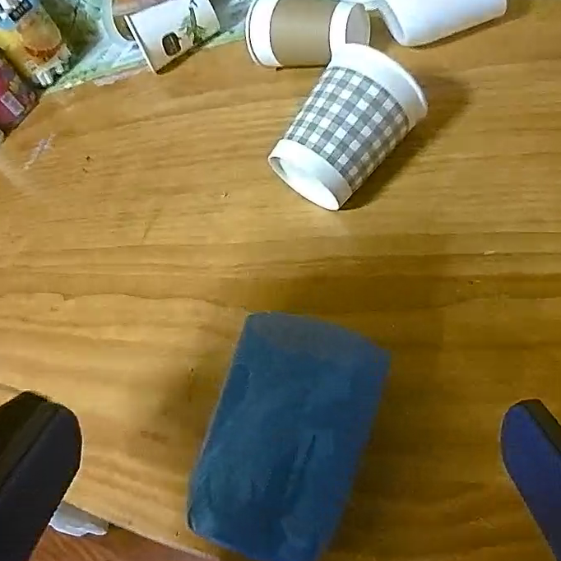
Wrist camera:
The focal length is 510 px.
If you scatter-plot the objects' pixel coordinates on matplotlib's default y-up axes without inverting them, which of the grey checked cup at (347, 127) or the blue cup at (289, 438) is plotted lower?
the grey checked cup
Cropping away the lower part of the picture bit by bit, which of the grey checked cup at (347, 127) or the blue cup at (289, 438) is the last to remain?
the grey checked cup
